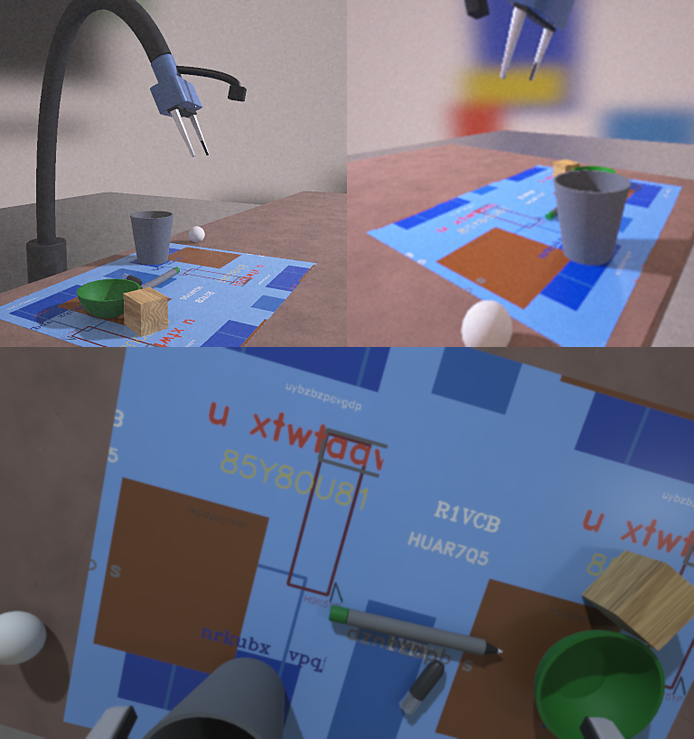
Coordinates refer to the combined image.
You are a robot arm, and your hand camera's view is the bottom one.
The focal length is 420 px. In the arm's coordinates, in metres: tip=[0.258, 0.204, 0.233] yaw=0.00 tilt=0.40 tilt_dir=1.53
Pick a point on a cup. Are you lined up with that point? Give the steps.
Cup: pixel (232, 700)
Where the gripper would land: (353, 545)
Gap right in the image ≈ -0.075 m
Gap up in the image ≈ -0.085 m
Image right, in the arm's axes = (cos(yaw), sin(yaw)) = (cos(0.00), sin(0.00)) = (1.000, 0.000)
Image up, in the arm's axes = (-sin(yaw), cos(yaw)) = (0.000, 1.000)
Move = gap right × image right + gap up × image up = -0.075 × (1.000, 0.000) + (-0.085) × (0.000, 1.000) = (-0.075, -0.085) m
Goal = tip + move = (0.258, 0.204) + (-0.075, -0.085) = (0.183, 0.119) m
Distance to move = √((-0.075)² + (-0.085)²) = 0.113 m
Lined up (within 0.02 m)? 0.113 ≥ 0.02, so no
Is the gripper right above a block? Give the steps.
Block: pixel (643, 598)
Where the gripper would land: (353, 545)
Gap right in the image ≈ 0.195 m
Gap up in the image ≈ -0.026 m
Image right, in the arm's axes = (cos(yaw), sin(yaw)) = (cos(0.00), sin(0.00)) = (1.000, 0.000)
Image up, in the arm's axes = (-sin(yaw), cos(yaw)) = (0.000, 1.000)
Move = gap right × image right + gap up × image up = 0.195 × (1.000, 0.000) + (-0.026) × (0.000, 1.000) = (0.195, -0.026) m
Goal = tip + move = (0.258, 0.204) + (0.195, -0.026) = (0.453, 0.178) m
Distance to move = √(0.195² + (-0.026)²) = 0.197 m
Lined up (within 0.02 m)? 0.197 ≥ 0.02, so no
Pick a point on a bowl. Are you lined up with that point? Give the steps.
Bowl: pixel (598, 683)
Where the gripper would land: (353, 545)
Gap right in the image ≈ 0.198 m
Gap up in the image ≈ -0.110 m
Image right, in the arm's axes = (cos(yaw), sin(yaw)) = (cos(0.00), sin(0.00)) = (1.000, 0.000)
Image up, in the arm's axes = (-sin(yaw), cos(yaw)) = (0.000, 1.000)
Move = gap right × image right + gap up × image up = 0.198 × (1.000, 0.000) + (-0.110) × (0.000, 1.000) = (0.198, -0.110) m
Goal = tip + move = (0.258, 0.204) + (0.198, -0.110) = (0.456, 0.094) m
Distance to move = √(0.198² + (-0.110)²) = 0.227 m
Lined up (within 0.02 m)? 0.227 ≥ 0.02, so no
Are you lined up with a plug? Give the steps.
Plug: pixel (421, 687)
Where the gripper would land: (353, 545)
Gap right in the image ≈ 0.055 m
Gap up in the image ≈ -0.110 m
Image right, in the arm's axes = (cos(yaw), sin(yaw)) = (cos(0.00), sin(0.00)) = (1.000, 0.000)
Image up, in the arm's axes = (-sin(yaw), cos(yaw)) = (0.000, 1.000)
Move = gap right × image right + gap up × image up = 0.055 × (1.000, 0.000) + (-0.110) × (0.000, 1.000) = (0.055, -0.110) m
Goal = tip + move = (0.258, 0.204) + (0.055, -0.110) = (0.313, 0.094) m
Distance to move = √(0.055² + (-0.110)²) = 0.123 m
Lined up (within 0.02 m)? 0.123 ≥ 0.02, so no
